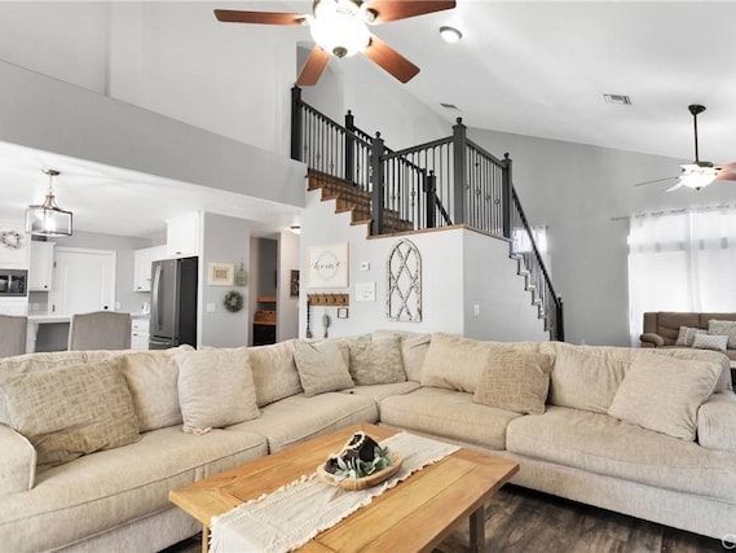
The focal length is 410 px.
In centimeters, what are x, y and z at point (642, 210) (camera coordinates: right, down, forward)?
(469, -113, 688)

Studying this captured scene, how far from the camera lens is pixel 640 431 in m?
2.22

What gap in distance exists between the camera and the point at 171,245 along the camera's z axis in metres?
5.76

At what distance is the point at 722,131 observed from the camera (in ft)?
15.8

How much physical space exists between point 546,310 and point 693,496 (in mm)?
4487

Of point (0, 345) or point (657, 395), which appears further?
point (0, 345)

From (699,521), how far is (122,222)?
22.3ft

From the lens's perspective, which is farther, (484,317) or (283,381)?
(484,317)

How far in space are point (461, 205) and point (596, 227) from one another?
442cm

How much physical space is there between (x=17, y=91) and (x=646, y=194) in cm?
822

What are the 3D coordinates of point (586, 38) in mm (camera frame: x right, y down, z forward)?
(1921, -2089, 3546)

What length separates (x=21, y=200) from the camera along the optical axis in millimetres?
4746

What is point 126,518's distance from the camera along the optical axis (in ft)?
5.72

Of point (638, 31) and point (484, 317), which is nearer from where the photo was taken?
point (638, 31)

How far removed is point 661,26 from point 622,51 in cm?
53

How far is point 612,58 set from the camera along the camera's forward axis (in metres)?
3.75

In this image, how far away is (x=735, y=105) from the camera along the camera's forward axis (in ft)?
13.3

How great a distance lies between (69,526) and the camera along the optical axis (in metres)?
1.60

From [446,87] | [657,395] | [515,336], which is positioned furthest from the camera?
[446,87]

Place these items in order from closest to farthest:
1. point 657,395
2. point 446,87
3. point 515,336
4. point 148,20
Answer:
point 657,395 < point 148,20 < point 515,336 < point 446,87

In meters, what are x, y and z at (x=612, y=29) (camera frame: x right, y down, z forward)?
(1.99, -2.01, 3.28)

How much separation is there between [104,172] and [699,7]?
15.6ft

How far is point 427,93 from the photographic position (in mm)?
6977
